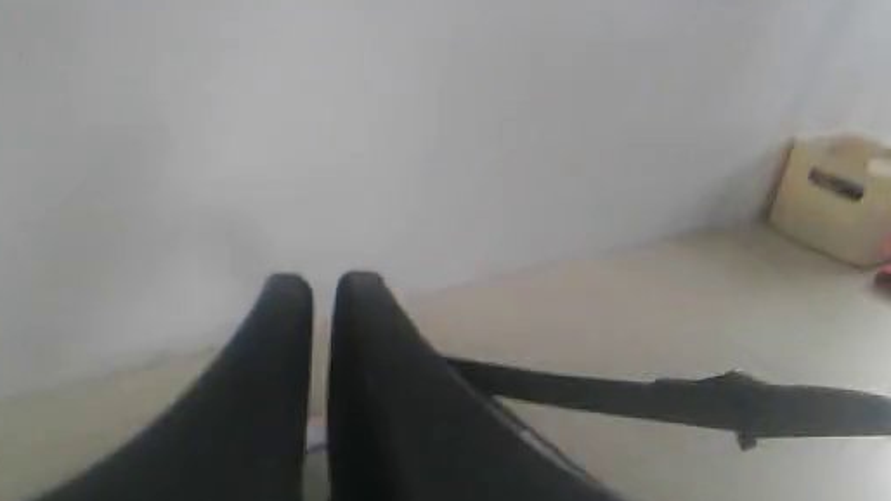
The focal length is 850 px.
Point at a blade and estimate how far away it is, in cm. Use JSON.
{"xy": [612, 389], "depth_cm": 58.7}
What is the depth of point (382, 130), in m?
0.683
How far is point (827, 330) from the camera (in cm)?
83.9
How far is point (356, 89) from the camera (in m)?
0.652
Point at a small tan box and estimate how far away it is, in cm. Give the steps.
Location: (836, 198)
Edges: (828, 136), (828, 257)
Size in pixels = 257 − 136 = 121 px
Physical size ≈ 14.5 cm
Distance = focal length × physical size ÷ size in pixels = 850 × 14.5 ÷ 121 = 101.9 cm
